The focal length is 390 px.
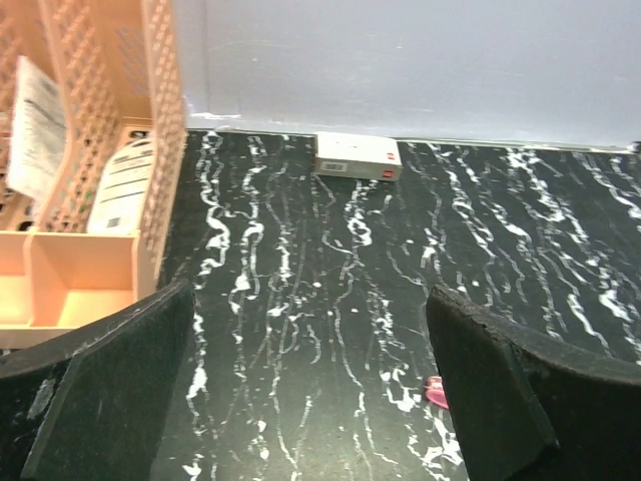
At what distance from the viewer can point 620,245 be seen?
1.756ft

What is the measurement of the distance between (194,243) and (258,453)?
228 millimetres

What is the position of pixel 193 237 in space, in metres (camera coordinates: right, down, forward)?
(-0.135, -0.006, 0.445)

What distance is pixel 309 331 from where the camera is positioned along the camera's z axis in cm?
39.5

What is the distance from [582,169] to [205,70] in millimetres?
602

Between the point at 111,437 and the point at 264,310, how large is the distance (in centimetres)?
31.4

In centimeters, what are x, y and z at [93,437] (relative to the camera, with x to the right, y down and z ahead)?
(-4.6, 4.1, 8.2)

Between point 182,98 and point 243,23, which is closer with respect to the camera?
point 243,23

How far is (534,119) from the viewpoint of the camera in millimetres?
640

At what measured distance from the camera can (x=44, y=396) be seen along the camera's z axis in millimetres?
68

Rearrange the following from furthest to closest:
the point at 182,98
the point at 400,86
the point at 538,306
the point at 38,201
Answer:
the point at 400,86 > the point at 182,98 > the point at 538,306 > the point at 38,201

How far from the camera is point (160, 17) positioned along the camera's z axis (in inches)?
15.22

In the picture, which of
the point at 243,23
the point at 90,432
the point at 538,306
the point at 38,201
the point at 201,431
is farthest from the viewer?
the point at 243,23

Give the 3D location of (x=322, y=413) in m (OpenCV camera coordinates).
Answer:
(0.008, 0.151, 0.348)

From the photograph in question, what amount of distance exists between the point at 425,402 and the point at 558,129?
54.7 centimetres

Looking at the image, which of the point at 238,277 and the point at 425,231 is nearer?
the point at 238,277

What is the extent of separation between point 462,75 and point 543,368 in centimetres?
58.8

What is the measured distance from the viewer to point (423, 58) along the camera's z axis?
545 millimetres

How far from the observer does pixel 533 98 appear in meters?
0.61

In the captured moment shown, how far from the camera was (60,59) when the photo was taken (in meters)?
0.35

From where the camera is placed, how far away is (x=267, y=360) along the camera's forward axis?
0.37 metres

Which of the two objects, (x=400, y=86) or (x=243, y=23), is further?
(x=400, y=86)

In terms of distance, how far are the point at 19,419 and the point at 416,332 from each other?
386 millimetres
